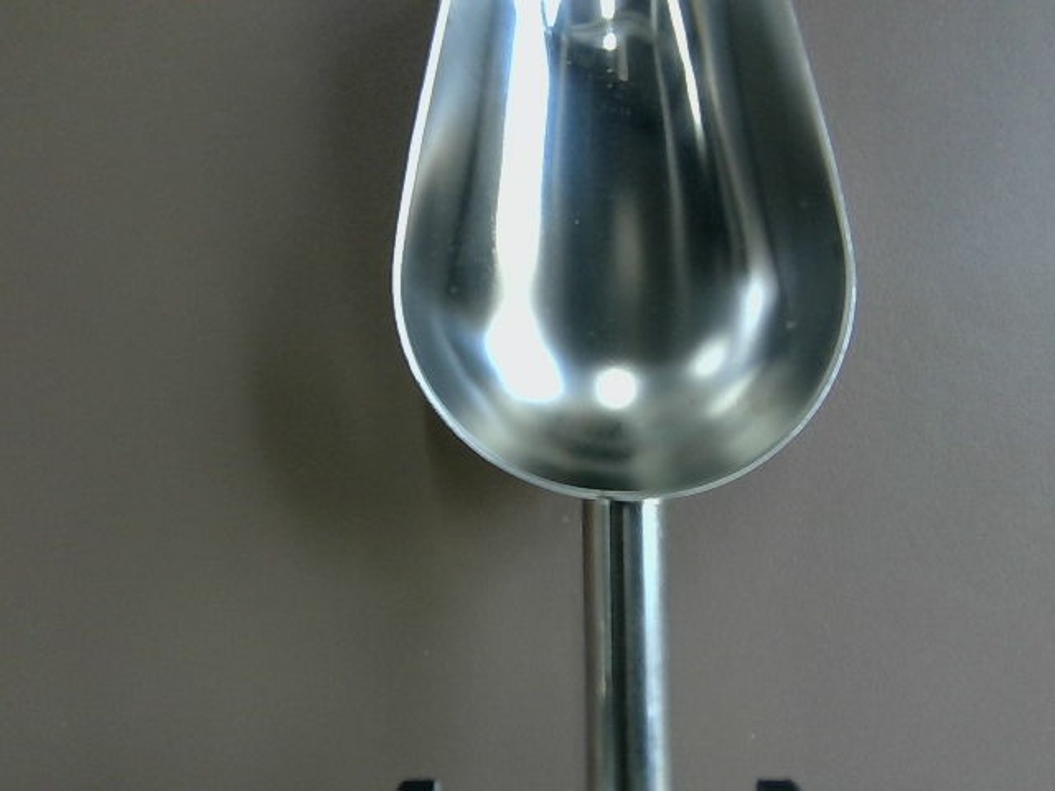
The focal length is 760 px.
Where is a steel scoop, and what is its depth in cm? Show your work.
Position in the image: (623, 280)
Edges: (427, 395), (823, 395)
Size in the image = 823 - 427 = 396 px
True size ≈ 7.9 cm
Distance = focal length · true size / size in the image = 760 · 7.9 / 396 = 15.2 cm
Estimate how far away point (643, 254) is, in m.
0.17
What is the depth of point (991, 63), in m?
0.19
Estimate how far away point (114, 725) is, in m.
0.21
